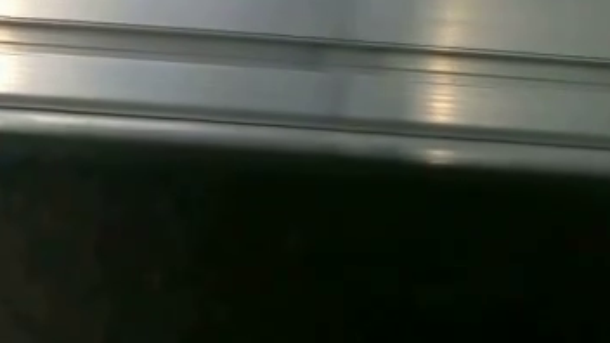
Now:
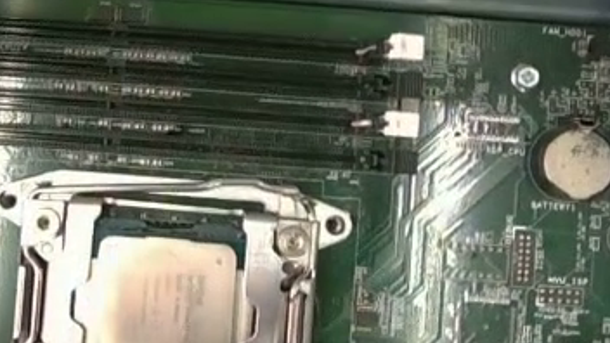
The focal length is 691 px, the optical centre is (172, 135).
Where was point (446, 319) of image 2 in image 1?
out of view
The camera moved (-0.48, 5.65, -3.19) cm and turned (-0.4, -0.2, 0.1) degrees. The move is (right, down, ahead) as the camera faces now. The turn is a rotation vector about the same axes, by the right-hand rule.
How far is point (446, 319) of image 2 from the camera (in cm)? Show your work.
In image 1: out of view, so can't triangulate
Depth ≈ 19.5 cm
